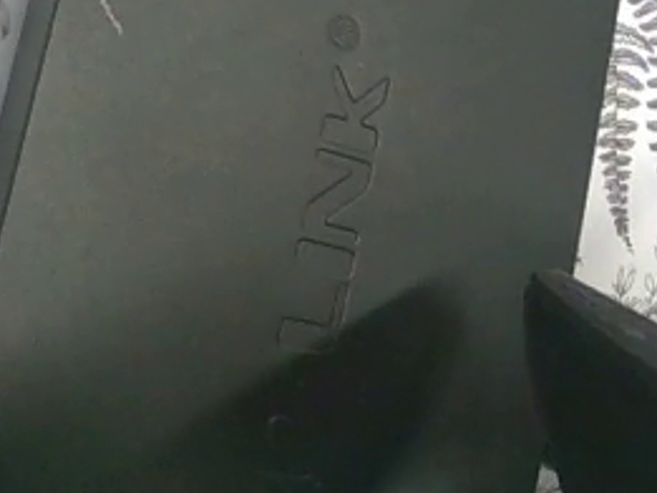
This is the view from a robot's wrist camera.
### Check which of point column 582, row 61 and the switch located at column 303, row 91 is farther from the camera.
It would be point column 582, row 61.

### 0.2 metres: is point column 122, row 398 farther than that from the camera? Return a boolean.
false

